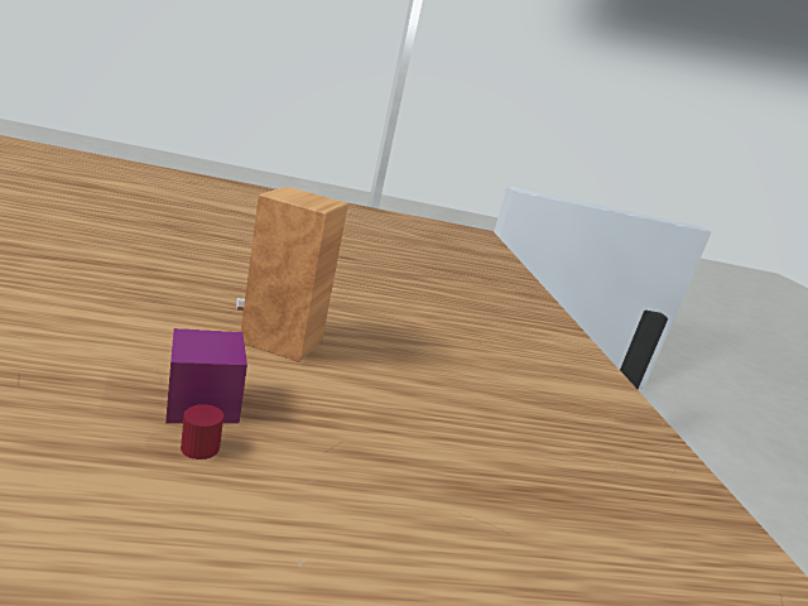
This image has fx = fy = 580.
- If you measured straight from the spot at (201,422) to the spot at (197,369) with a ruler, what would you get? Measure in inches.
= 1.2
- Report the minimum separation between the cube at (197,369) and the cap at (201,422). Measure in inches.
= 0.4
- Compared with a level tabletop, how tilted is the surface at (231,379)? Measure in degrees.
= 90
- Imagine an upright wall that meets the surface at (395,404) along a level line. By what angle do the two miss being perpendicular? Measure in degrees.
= 0
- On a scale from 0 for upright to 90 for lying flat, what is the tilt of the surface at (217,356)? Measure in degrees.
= 89
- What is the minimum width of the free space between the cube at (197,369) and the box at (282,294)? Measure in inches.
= 2.0
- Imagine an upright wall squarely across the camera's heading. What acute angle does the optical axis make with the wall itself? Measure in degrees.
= 69
